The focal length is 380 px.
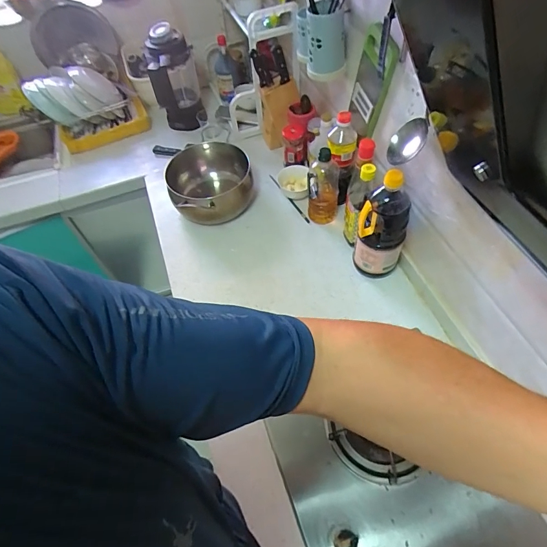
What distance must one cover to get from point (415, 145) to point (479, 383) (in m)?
0.547

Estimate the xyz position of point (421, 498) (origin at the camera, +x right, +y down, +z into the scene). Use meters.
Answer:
(0.265, 0.402, 0.670)

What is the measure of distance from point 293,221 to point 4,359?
93.9 centimetres

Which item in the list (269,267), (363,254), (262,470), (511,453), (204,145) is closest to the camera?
(511,453)

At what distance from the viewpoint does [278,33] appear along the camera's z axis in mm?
1067

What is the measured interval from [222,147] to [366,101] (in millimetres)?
454

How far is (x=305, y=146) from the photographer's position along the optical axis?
113.6 cm

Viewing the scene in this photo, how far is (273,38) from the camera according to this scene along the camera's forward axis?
1.086 metres

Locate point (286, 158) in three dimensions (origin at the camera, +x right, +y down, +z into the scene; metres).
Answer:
(0.042, -0.362, 1.178)

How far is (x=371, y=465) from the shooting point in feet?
2.318

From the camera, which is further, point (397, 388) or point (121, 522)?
point (397, 388)

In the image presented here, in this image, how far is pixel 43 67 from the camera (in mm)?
1477

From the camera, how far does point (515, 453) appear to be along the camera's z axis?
0.234 metres

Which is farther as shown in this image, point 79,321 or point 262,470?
point 262,470

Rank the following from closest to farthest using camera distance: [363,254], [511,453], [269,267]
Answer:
1. [511,453]
2. [363,254]
3. [269,267]

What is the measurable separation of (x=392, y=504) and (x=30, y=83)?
1.613 metres

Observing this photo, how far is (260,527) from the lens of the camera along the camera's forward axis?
0.682m

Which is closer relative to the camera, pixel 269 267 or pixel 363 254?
pixel 363 254

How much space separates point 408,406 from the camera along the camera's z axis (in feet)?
0.862

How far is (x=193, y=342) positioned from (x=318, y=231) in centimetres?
84.5

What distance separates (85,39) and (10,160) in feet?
1.834

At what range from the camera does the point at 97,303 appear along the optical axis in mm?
220

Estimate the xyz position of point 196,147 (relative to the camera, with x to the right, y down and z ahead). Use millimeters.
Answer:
(-236, -386, 1147)
